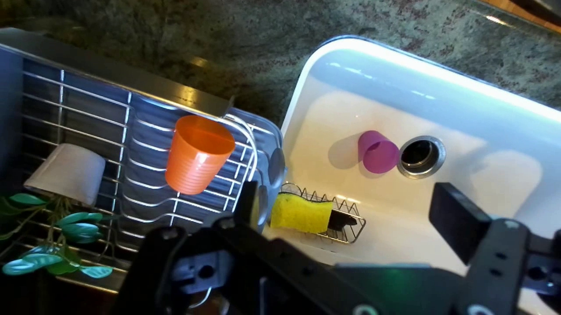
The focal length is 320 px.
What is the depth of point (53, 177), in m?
0.395
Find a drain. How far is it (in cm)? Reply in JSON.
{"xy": [421, 156], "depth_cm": 78.1}
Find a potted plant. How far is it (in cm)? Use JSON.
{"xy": [75, 170], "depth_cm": 40.8}
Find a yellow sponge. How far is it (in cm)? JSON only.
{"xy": [300, 214], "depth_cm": 63.3}
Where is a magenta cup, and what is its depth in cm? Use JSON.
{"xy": [381, 153], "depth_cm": 68.7}
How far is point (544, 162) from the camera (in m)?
0.765
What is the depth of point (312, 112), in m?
0.715
